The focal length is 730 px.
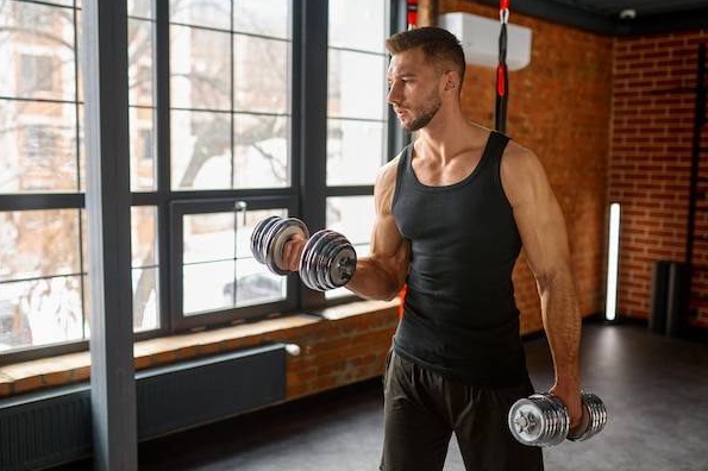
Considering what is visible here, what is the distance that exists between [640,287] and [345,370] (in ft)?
10.2

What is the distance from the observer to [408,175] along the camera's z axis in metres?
1.96

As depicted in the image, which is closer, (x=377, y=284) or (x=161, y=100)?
(x=377, y=284)

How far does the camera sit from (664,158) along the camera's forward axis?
19.0ft

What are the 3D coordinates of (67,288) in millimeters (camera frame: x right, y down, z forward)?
(-1240, 229, 3183)

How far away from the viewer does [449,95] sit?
188cm

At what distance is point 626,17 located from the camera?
571 centimetres

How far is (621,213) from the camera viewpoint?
609cm

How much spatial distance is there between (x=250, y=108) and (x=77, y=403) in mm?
1652

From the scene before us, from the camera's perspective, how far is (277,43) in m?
3.85

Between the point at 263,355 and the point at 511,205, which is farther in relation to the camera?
the point at 263,355

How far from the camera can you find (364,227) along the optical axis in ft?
14.4

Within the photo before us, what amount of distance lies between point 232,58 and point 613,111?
3.72 metres

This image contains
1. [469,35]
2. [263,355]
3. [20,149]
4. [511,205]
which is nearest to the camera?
[511,205]

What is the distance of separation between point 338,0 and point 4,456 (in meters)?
2.78

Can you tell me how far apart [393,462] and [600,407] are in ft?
1.82

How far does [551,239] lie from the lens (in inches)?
68.8

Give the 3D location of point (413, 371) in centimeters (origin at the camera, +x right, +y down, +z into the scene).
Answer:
(16, 36, 193)

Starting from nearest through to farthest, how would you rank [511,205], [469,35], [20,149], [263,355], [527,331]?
[511,205], [20,149], [263,355], [469,35], [527,331]

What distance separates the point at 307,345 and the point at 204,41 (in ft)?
5.34

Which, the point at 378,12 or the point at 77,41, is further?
the point at 378,12

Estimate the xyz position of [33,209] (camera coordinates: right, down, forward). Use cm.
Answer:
(-133, -11, 305)

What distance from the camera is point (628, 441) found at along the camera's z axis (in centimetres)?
362
